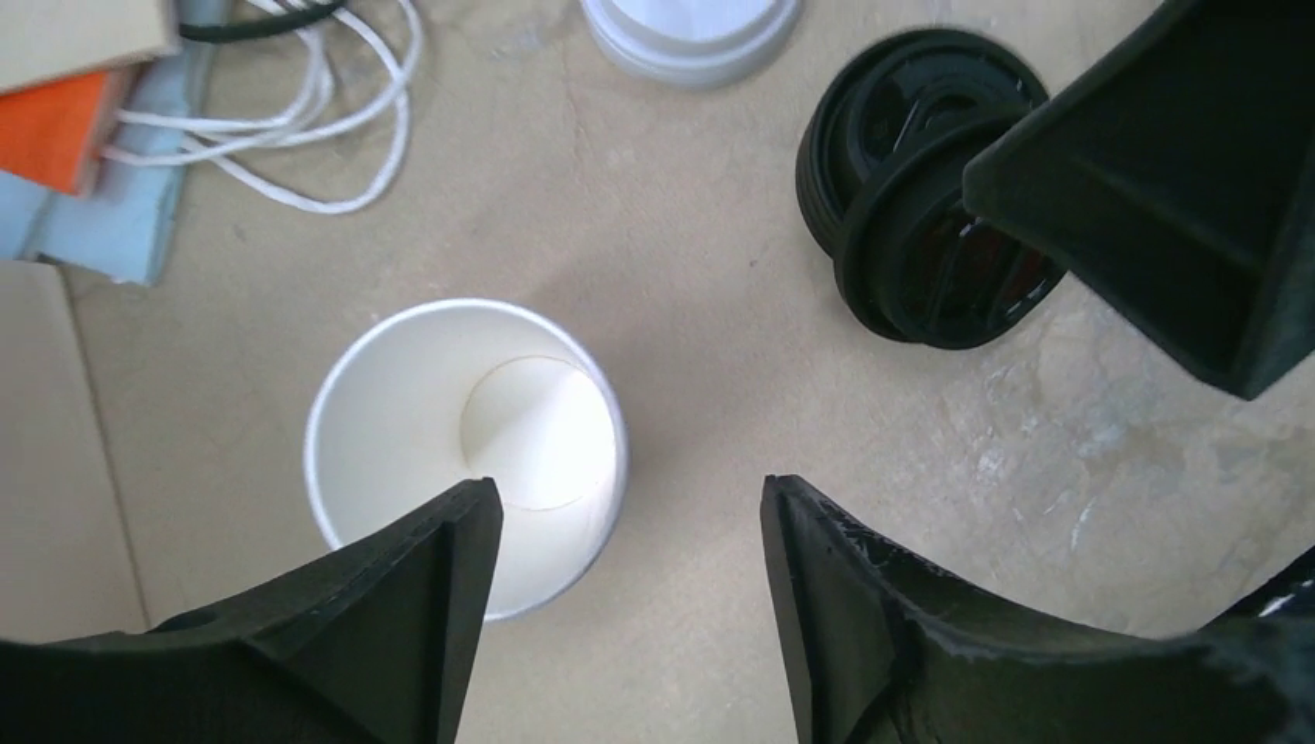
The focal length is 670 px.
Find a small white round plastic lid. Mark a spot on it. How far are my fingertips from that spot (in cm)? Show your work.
Where the fingertips would meet: pixel (632, 491), depth ≈ 14.8 cm
Small white round plastic lid: pixel (683, 42), depth ≈ 24.6 cm
Forward = object depth - fingertip depth = 24.6 - 14.8 = 9.8 cm
Right of the fingertips ≈ 1.3 cm
Down from the fingertips ≈ -14.9 cm
Total distance = √(forward² + right² + down²) = √(9.8² + 1.3² + (-14.9)²) = 17.9 cm
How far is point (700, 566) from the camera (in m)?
0.270
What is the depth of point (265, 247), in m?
0.274
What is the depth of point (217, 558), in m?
0.277
